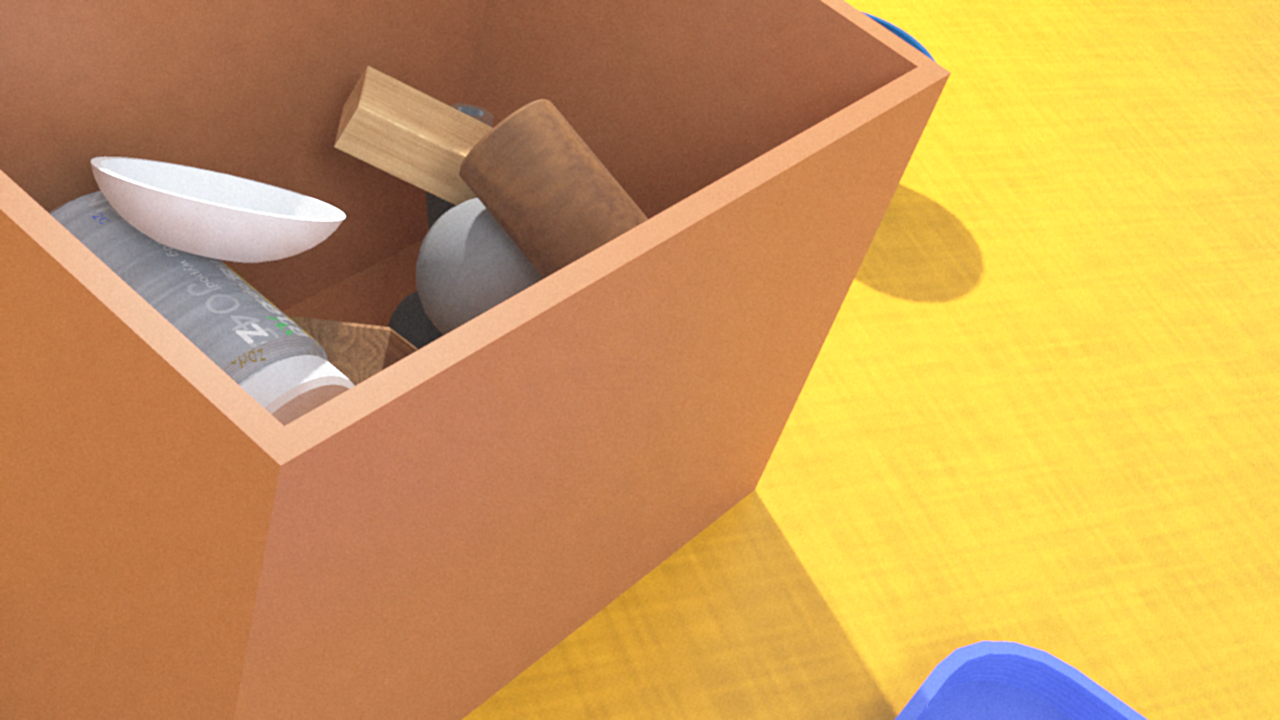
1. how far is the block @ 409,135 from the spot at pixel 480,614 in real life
about 175 millimeters
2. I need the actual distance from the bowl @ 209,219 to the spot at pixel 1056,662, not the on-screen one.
about 376 millimeters
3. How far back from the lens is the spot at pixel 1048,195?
about 962 millimeters
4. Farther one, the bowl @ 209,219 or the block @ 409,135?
the block
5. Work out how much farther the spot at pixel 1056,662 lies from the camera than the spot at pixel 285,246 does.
about 156 millimeters
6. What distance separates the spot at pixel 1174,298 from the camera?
about 924 millimeters
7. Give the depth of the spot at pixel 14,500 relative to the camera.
about 495 millimeters
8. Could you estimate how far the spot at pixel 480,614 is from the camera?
about 566 millimeters
